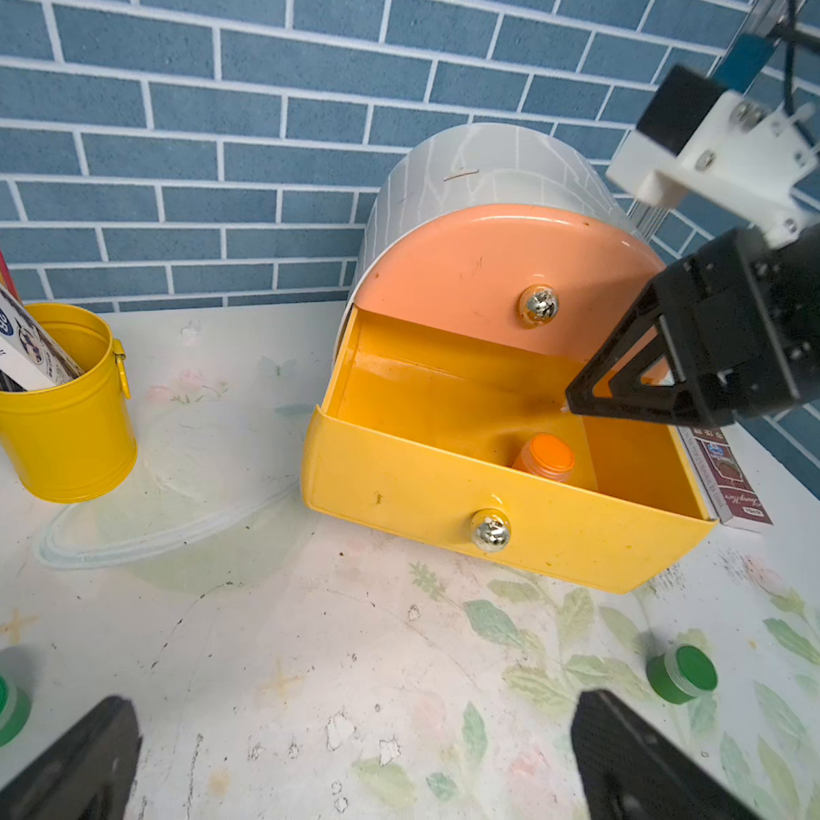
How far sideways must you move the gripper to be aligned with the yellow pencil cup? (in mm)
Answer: 205 mm left.
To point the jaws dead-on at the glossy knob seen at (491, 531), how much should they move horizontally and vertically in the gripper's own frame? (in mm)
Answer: 74 mm right, 67 mm down.
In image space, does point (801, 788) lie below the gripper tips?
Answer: Yes.
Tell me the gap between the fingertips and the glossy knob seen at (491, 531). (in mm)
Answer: Around 171 mm.
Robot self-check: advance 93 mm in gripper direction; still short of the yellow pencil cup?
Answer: Yes.
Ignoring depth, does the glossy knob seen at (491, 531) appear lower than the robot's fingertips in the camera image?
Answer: No.
